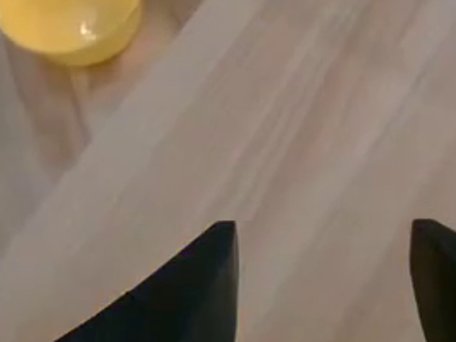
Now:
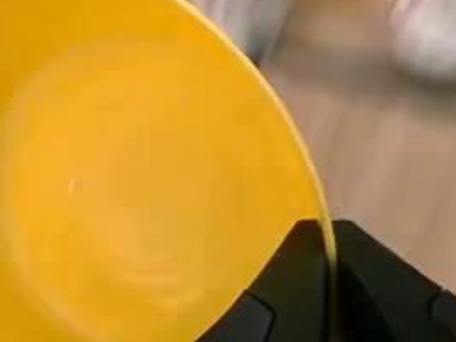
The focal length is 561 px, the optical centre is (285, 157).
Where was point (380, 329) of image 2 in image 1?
on the gripper
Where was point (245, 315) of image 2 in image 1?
on the gripper
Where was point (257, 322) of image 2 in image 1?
on the gripper
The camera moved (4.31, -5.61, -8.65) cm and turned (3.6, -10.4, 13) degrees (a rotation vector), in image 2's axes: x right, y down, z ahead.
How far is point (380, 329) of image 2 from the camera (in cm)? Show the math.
In image 1: it moves with the camera, so can't triangulate
Depth by eye ~ 7.1 cm
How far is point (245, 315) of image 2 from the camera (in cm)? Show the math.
In image 1: it moves with the camera, so can't triangulate
Depth by eye ~ 6.8 cm
